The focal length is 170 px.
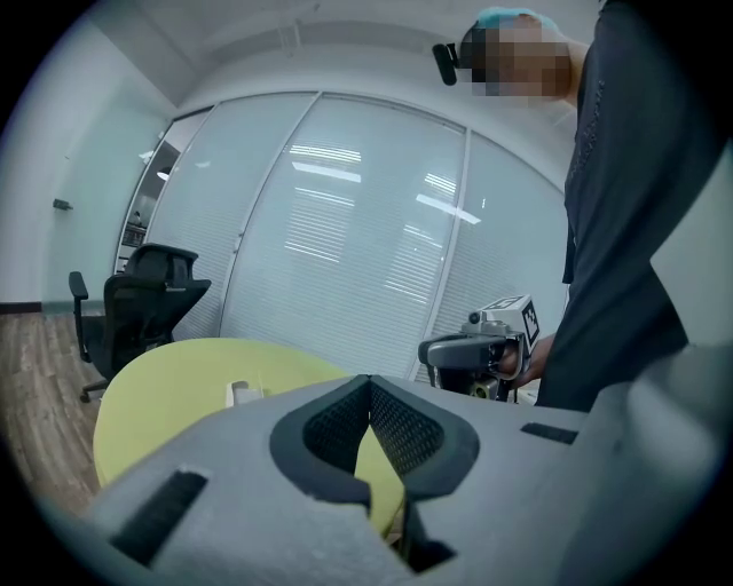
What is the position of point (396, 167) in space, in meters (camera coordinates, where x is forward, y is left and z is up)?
(0.833, -0.177, 0.689)

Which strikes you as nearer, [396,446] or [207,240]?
[396,446]

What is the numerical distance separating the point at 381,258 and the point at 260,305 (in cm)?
66.5

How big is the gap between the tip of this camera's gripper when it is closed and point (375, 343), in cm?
73.5

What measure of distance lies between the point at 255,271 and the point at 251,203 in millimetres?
410

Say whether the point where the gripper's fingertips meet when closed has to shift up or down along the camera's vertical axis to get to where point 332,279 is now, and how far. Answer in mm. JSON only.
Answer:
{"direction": "up", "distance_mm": 107}

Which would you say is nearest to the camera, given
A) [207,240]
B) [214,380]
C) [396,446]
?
[396,446]

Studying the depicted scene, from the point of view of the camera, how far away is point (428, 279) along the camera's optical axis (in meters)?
0.823

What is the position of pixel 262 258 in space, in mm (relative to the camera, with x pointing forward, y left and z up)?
(818, 534, 172)

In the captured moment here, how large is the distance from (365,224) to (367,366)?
0.706 meters

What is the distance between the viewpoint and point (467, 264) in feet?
2.705

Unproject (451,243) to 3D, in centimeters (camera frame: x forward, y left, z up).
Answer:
(82.4, -45.0, 24.8)

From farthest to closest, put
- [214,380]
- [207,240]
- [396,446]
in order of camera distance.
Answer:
1. [207,240]
2. [214,380]
3. [396,446]

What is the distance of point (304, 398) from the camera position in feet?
0.234

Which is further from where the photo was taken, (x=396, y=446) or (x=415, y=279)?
(x=415, y=279)

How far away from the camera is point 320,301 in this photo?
81.7 cm

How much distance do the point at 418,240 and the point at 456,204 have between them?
0.331 m

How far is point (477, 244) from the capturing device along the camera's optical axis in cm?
82.9

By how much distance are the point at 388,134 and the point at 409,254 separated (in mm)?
788

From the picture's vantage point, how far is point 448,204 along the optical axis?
832 millimetres

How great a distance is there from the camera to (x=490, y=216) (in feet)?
2.741

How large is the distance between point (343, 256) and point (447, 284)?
0.537 metres

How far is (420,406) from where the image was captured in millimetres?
64

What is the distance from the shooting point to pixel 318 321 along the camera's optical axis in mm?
815

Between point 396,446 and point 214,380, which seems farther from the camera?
point 214,380

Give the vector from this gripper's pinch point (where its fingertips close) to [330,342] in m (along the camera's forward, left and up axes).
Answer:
(0.703, 0.177, -0.201)

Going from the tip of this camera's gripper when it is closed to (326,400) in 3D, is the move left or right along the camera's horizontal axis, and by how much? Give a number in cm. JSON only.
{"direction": "left", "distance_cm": 2.6}
